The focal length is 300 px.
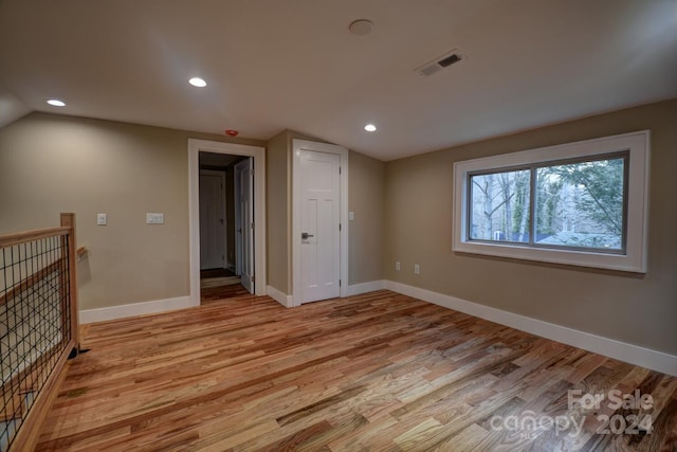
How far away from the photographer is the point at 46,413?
5.86ft

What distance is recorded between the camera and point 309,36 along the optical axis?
198cm

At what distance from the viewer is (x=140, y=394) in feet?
6.74

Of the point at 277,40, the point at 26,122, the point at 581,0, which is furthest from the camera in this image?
the point at 26,122

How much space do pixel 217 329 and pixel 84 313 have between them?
62.0 inches

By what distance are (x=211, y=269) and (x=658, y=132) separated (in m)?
6.83

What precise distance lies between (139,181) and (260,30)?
8.66 feet

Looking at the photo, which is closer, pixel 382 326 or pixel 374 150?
pixel 382 326

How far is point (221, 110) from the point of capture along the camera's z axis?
10.4ft

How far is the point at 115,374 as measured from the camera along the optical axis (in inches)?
90.7

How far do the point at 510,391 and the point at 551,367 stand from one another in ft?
1.94

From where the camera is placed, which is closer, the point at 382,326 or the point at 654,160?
the point at 654,160

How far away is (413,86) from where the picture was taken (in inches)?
102

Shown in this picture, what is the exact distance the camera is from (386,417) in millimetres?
1824

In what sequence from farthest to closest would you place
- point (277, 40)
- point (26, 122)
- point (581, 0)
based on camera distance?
1. point (26, 122)
2. point (277, 40)
3. point (581, 0)

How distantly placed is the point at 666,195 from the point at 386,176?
10.3ft

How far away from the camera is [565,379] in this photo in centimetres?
223

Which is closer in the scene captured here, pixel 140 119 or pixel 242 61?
pixel 242 61

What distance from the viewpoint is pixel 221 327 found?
3.24 metres

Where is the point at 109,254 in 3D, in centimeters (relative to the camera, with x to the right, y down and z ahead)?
(-266, 33, 346)

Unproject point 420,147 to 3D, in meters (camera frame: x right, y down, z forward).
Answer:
(1.10, -1.05, 4.00)

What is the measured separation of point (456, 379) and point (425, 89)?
2.38m

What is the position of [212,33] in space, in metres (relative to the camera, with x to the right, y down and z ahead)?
(-0.82, -1.25, 1.93)
